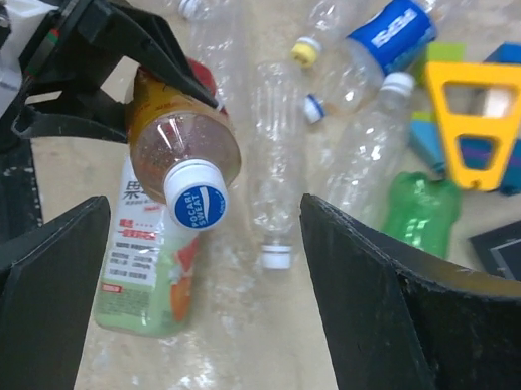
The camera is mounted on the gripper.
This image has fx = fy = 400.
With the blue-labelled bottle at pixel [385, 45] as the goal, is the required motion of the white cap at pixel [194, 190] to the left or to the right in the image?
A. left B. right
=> B
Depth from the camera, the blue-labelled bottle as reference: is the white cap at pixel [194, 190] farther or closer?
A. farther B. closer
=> B
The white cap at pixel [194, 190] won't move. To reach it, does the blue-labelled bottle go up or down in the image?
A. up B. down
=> B
